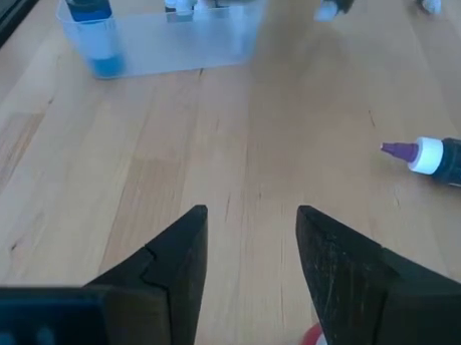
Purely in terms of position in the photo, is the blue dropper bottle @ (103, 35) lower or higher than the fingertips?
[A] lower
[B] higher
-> B
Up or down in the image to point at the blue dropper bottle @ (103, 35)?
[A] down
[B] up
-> B
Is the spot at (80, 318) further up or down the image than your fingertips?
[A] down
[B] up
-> A
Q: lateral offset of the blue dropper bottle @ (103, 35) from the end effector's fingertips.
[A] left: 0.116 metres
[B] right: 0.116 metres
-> A
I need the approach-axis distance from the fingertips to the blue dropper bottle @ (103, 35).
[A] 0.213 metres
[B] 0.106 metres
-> A
